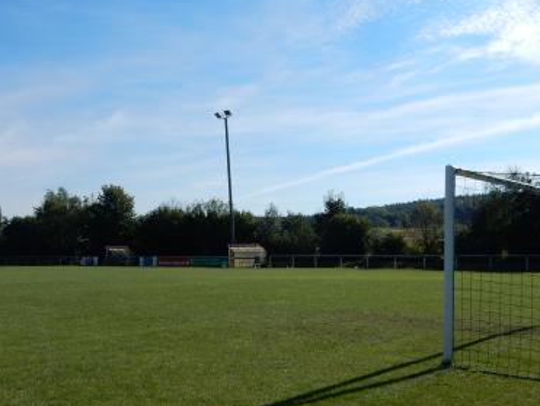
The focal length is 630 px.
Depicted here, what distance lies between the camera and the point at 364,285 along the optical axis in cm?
2241

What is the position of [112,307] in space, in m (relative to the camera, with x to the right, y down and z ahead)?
(-3.77, 2.52, 15.22)

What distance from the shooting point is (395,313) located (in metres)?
13.6

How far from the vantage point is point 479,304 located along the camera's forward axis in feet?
53.6

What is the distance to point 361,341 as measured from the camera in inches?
395

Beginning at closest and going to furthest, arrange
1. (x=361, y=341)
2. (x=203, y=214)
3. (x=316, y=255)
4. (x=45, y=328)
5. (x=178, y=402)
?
1. (x=178, y=402)
2. (x=361, y=341)
3. (x=45, y=328)
4. (x=316, y=255)
5. (x=203, y=214)

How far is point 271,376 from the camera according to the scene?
7.51m

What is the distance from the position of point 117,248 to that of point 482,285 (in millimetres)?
45998

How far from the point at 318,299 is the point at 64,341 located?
837 cm

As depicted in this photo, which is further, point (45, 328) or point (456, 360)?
point (45, 328)

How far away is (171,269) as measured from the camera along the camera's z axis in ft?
137

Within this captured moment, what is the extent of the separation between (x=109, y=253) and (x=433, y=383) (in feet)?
184

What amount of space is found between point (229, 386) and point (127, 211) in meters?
65.2

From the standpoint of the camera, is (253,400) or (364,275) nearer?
(253,400)

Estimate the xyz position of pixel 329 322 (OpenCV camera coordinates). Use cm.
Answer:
(116, 233, 1235)

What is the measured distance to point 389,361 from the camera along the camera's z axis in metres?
8.36

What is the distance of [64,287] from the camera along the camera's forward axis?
22821mm

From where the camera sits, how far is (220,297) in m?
17.8

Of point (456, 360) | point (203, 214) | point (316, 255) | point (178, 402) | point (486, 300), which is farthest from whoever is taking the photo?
point (203, 214)

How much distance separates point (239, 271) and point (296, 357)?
30040mm

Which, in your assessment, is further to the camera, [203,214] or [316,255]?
[203,214]

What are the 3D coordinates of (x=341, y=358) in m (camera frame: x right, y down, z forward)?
(0.97, 2.11, 8.61)

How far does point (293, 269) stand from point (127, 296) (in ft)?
74.3
